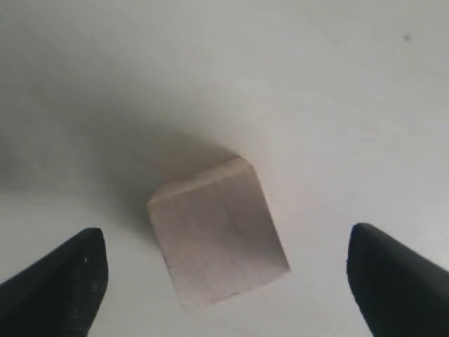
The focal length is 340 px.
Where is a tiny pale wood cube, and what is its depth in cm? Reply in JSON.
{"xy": [217, 235], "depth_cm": 11.6}
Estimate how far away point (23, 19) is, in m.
0.15
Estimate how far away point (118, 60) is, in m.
0.15
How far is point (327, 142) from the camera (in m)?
0.16
